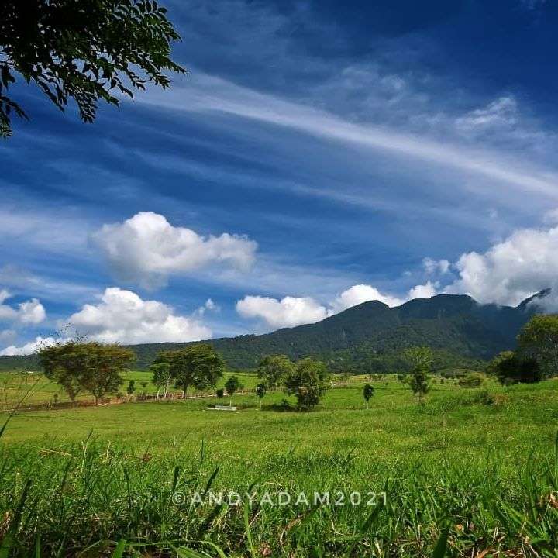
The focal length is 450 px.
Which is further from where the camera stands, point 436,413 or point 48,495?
point 436,413

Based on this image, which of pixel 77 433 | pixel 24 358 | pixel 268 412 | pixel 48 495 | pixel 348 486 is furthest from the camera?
pixel 268 412

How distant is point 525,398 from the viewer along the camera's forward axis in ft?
77.0

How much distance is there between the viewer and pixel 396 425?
23516mm

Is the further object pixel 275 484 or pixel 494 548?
pixel 275 484

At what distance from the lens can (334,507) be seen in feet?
6.84

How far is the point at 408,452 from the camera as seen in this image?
43.2ft

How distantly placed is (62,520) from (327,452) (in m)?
9.84

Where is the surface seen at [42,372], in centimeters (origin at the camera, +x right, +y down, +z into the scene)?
(-161, 64, 303)

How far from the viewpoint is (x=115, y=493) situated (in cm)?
233

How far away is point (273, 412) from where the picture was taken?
77438mm

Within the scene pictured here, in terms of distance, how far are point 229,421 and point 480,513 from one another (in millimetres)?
43525

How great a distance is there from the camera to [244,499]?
201 centimetres

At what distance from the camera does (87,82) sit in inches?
317

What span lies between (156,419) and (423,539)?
57969 millimetres

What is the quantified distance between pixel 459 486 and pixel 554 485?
0.58 m

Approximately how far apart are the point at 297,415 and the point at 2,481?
3760cm

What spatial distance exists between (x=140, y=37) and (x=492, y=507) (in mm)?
9028

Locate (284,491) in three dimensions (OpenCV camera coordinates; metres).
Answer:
(0.03, 1.10, 2.31)

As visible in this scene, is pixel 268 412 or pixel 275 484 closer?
pixel 275 484

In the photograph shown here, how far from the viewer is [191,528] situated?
1.74 m

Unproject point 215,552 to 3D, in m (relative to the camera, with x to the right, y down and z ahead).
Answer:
(-0.21, 0.92, 1.49)

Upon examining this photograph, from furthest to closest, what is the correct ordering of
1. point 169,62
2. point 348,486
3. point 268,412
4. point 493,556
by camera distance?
point 268,412 → point 169,62 → point 348,486 → point 493,556
